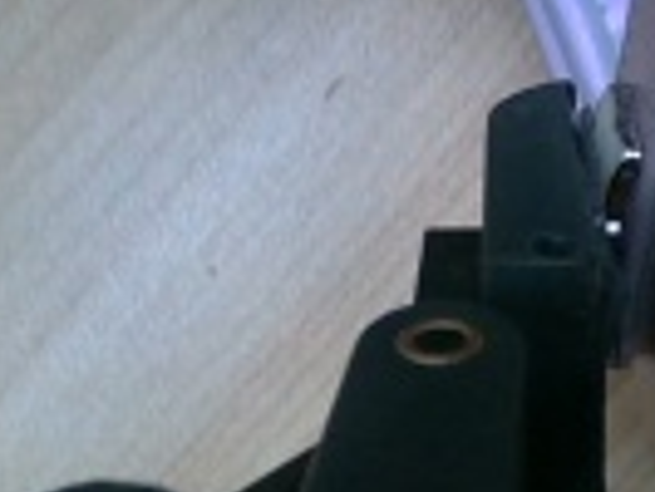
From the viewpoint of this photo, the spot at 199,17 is 16.1 centimetres away.
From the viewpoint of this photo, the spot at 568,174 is 8.9 centimetres away.
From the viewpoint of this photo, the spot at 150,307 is 16.5 centimetres away.
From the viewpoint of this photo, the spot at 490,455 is 6.3 centimetres away.
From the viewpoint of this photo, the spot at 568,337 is 7.8 centimetres away.
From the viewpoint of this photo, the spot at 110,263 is 16.6 centimetres away.
